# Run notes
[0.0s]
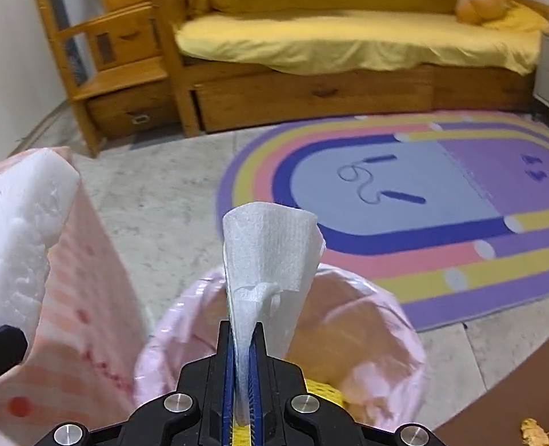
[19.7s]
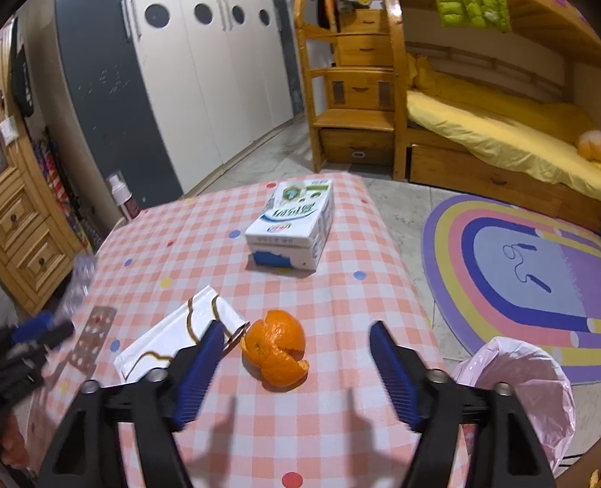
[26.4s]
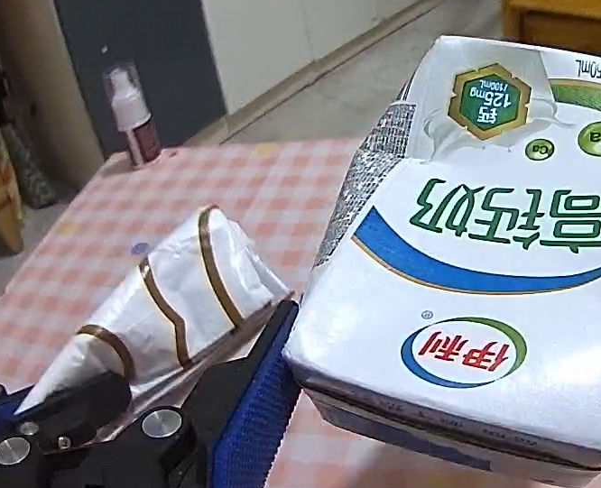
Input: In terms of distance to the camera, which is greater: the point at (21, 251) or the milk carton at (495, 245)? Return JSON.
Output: {"result": "point at (21, 251)"}
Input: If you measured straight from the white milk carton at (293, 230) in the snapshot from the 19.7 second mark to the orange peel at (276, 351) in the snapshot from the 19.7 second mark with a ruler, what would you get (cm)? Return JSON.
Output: {"result_cm": 10.7}
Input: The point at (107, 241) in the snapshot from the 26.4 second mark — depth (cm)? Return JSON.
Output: {"result_cm": 43.3}
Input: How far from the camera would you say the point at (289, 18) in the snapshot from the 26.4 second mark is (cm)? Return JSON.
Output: {"result_cm": 151.9}
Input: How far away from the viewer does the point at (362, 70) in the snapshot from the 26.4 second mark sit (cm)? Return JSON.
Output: {"result_cm": 170.3}
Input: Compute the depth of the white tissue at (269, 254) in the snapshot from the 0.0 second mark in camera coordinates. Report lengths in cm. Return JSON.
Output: {"result_cm": 12.3}
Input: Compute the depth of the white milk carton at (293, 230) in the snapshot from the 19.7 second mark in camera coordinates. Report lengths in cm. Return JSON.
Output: {"result_cm": 21.8}
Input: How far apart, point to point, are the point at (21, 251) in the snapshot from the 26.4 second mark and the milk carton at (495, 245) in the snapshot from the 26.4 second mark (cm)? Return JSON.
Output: {"result_cm": 139.4}
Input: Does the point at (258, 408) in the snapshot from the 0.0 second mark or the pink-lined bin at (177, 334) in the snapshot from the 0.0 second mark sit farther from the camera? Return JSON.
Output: {"result": "pink-lined bin at (177, 334) in the snapshot from the 0.0 second mark"}
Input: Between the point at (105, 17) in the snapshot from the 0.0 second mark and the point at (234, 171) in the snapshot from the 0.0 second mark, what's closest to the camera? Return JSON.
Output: {"result": "point at (234, 171) in the snapshot from the 0.0 second mark"}
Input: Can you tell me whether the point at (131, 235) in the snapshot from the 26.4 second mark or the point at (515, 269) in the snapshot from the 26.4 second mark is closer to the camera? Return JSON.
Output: {"result": "point at (515, 269) in the snapshot from the 26.4 second mark"}
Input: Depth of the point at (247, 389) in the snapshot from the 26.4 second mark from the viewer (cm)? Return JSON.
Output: {"result_cm": 10.0}
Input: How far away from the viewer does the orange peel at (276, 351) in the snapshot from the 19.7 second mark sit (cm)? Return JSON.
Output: {"result_cm": 14.7}
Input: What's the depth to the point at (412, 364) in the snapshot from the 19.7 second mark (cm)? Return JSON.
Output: {"result_cm": 7.7}
